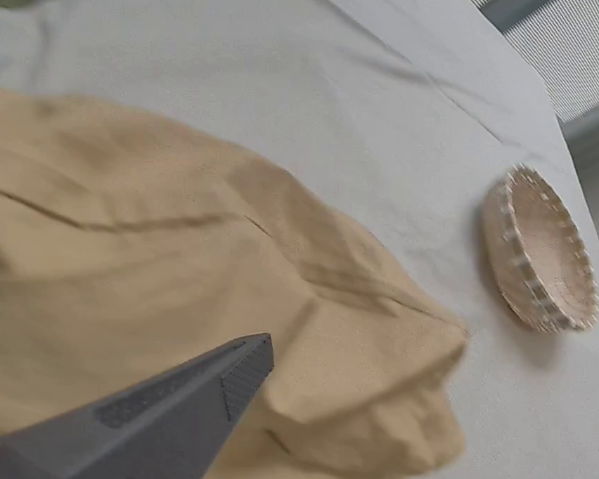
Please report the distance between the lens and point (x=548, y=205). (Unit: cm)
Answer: ~53.9 cm
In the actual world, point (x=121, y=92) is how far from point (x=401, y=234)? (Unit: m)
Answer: ~0.297 m
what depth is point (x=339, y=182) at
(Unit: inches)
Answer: ~14.5 in
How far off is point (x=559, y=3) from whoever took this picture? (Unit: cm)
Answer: ~88.5 cm
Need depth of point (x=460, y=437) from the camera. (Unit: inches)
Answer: ~13.0 in
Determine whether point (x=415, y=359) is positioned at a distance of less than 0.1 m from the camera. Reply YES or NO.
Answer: NO
